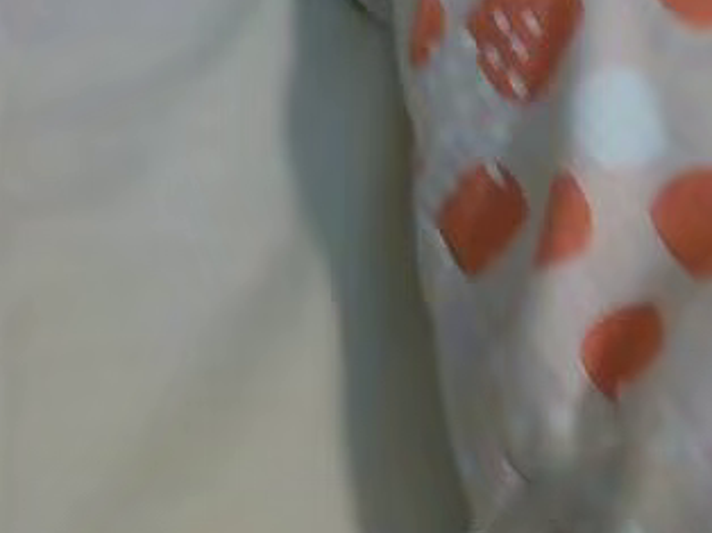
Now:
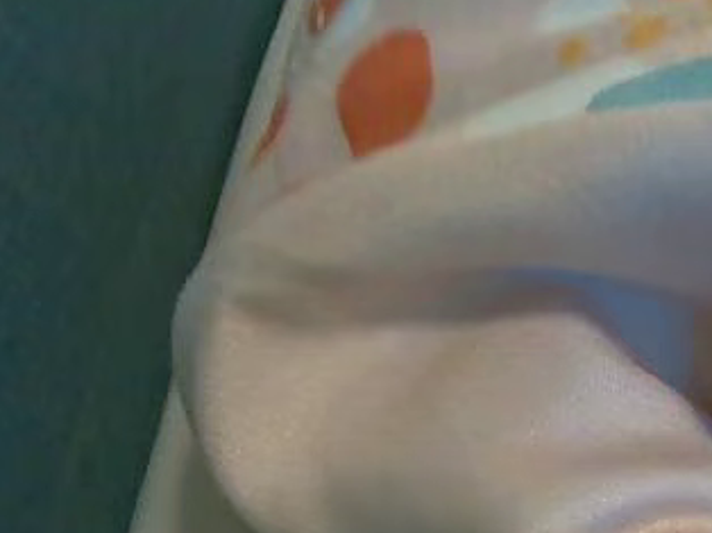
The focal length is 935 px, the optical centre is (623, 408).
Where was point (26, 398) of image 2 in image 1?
out of view
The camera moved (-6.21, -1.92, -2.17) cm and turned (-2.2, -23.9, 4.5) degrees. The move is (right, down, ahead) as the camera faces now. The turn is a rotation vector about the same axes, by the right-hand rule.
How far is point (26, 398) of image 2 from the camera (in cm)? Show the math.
In image 1: out of view, so can't triangulate
Estimated depth ≈ 26.8 cm
